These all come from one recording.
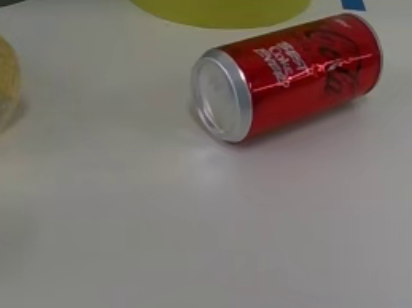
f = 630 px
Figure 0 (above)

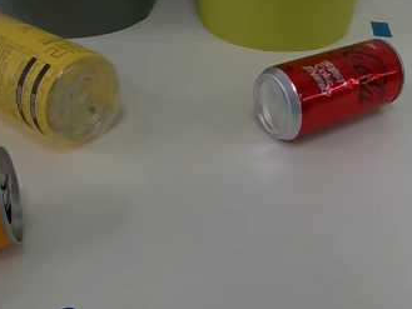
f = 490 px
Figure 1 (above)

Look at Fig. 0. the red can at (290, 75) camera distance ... 33.3 centimetres.
